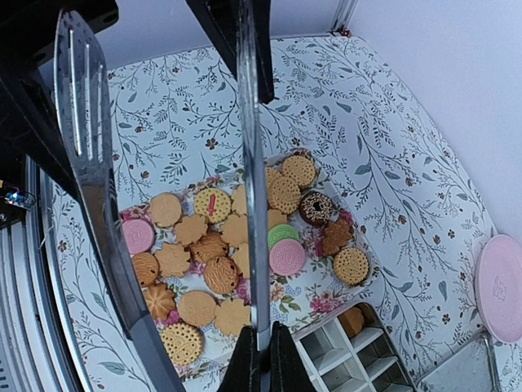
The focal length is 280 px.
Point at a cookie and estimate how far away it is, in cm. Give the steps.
Pixel: (213, 204)
Endpoints: (197, 194), (228, 214)
Apparent size = √((228 - 197)² + (214 - 194)²) = 37 px
True size ≈ 4.7 cm
Distance = focal length · true size / apparent size = 280 · 4.7 / 37 = 35.6 cm
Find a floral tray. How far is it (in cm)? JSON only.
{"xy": [308, 297], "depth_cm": 31.4}
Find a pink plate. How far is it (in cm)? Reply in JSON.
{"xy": [499, 269], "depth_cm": 36.7}
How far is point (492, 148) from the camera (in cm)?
39.5
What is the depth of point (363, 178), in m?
0.406
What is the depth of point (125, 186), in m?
0.343
